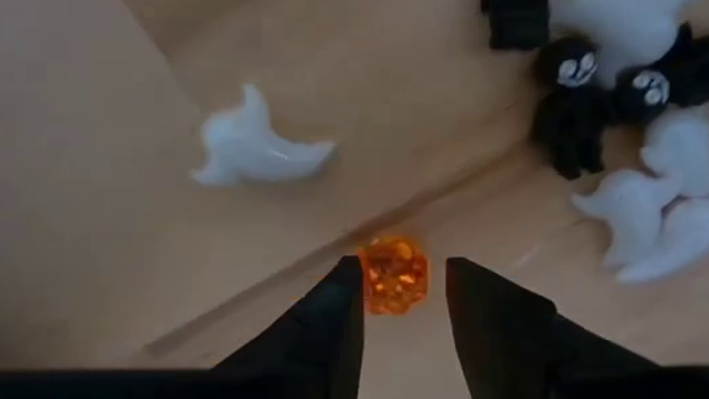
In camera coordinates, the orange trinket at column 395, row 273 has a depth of 12.0 cm.
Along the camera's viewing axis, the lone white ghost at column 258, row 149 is 11.2 cm out.
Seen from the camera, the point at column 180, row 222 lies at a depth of 12.3 cm.
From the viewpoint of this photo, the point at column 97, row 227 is 12.3 cm away.
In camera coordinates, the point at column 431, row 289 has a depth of 13.3 cm.
